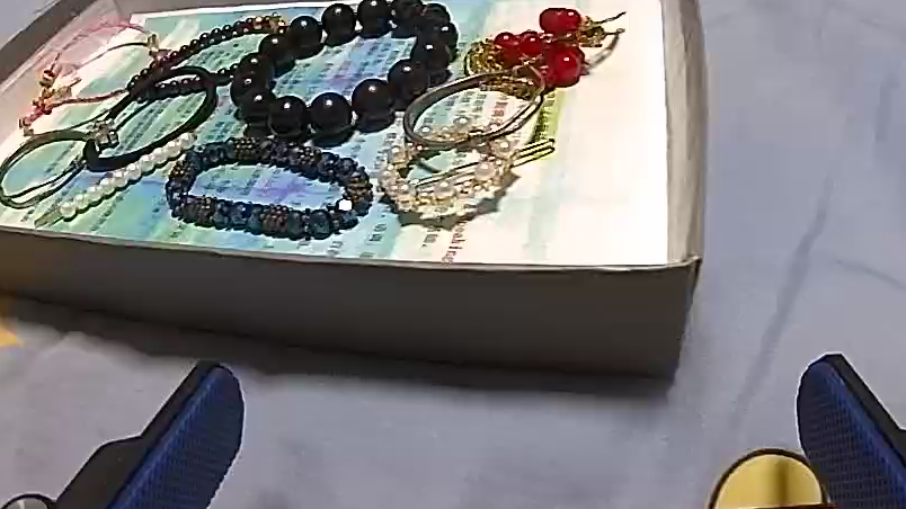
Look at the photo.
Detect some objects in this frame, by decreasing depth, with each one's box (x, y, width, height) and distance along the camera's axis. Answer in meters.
red bead jewelry: [467, 7, 154, 82], 0.234 m
black bead bracelet: [165, 136, 208, 104], 0.198 m
white pearl bracelet: [379, 117, 138, 103], 0.195 m

